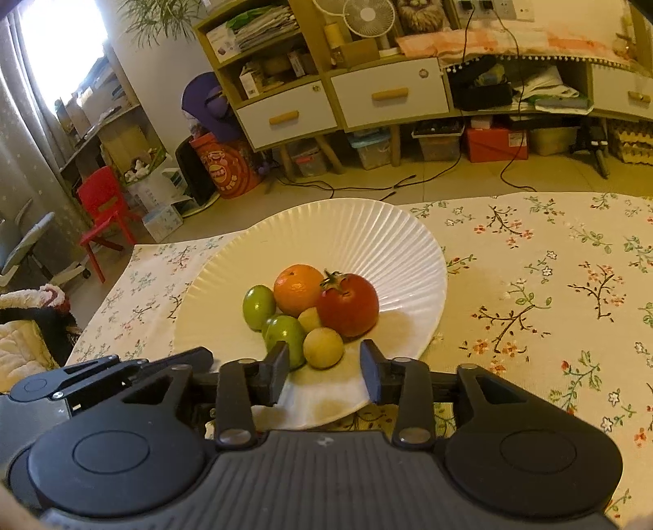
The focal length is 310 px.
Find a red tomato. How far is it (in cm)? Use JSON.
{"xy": [347, 304], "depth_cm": 17.8}
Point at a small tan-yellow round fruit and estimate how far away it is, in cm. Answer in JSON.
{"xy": [323, 345], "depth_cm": 17.5}
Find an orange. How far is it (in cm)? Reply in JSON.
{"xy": [298, 289], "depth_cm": 21.6}
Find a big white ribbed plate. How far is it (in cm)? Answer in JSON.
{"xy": [372, 240], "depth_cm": 24.2}
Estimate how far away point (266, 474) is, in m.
0.046
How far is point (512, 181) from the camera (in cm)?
77.8
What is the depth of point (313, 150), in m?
1.105
